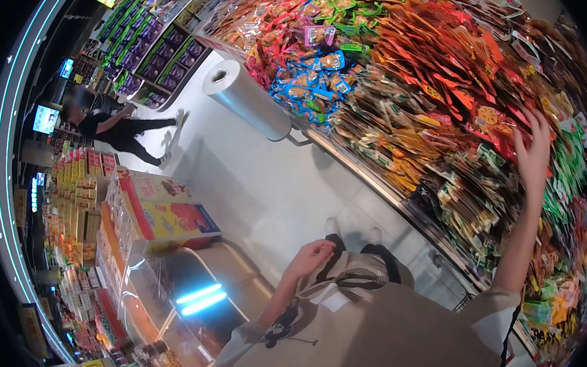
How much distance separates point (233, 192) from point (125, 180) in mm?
1051

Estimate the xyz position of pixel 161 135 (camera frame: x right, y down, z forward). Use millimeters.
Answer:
(-1998, -726, 2634)

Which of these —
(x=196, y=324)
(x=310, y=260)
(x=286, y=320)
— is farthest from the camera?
(x=196, y=324)

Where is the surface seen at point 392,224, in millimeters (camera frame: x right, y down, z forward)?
(715, 293, 1372)

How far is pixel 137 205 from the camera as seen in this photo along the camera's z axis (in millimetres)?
1270

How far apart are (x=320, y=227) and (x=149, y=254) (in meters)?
1.279

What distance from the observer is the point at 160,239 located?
48.79 inches

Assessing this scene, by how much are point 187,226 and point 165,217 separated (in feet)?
0.685

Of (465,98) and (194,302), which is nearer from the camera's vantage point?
(465,98)

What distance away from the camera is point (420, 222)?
65.9cm

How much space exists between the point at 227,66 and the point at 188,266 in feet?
4.322

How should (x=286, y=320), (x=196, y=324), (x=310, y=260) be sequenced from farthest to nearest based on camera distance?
(x=196, y=324)
(x=310, y=260)
(x=286, y=320)

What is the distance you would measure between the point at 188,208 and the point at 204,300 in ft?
3.516

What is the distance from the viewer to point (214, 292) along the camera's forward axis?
3.726 ft

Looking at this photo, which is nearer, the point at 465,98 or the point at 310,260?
the point at 465,98

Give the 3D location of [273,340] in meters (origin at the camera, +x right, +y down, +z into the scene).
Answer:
(-0.032, 0.224, 0.236)

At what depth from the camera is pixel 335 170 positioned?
5.062 ft

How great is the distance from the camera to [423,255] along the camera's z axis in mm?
1253

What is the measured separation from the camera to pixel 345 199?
1.534 metres

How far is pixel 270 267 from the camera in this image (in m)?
1.672

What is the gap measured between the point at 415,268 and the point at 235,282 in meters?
1.389

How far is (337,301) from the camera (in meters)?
0.295
